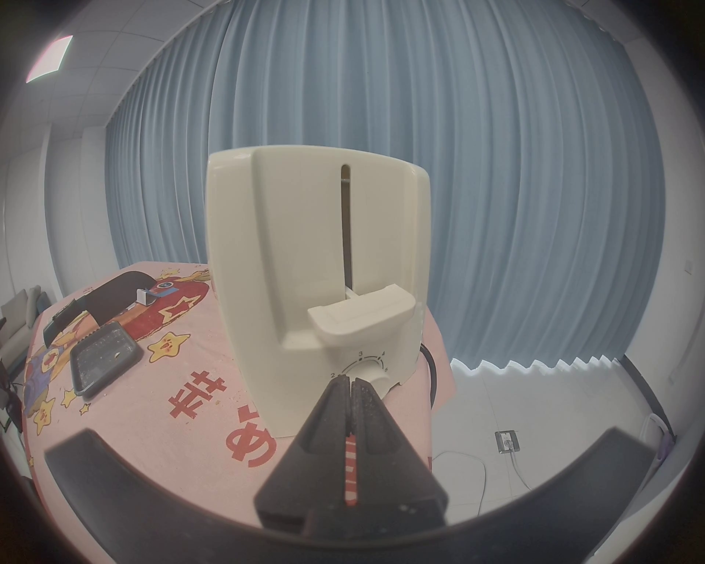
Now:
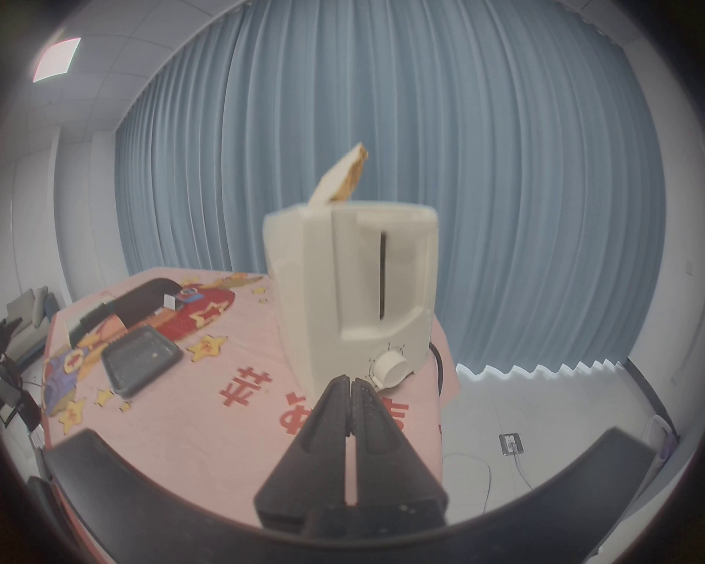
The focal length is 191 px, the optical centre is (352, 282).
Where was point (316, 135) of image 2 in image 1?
[304, 121]
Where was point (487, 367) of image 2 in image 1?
[483, 362]
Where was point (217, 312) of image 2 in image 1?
[186, 307]
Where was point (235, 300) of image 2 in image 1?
[207, 293]
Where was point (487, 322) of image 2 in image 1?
[483, 316]
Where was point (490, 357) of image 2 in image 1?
[486, 351]
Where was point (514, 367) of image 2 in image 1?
[511, 362]
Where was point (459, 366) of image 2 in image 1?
[454, 360]
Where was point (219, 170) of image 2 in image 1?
[205, 161]
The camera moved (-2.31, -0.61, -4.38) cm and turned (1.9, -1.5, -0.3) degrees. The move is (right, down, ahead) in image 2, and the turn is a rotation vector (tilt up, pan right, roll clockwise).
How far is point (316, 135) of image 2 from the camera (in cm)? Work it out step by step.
In image 1: (304, 121)
Lens distortion: too large to triangulate
Depth by eye ≈ 76.4 cm
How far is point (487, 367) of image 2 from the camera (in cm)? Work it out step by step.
In image 1: (483, 362)
Lens distortion: too large to triangulate
Depth by eye ≈ 101.5 cm
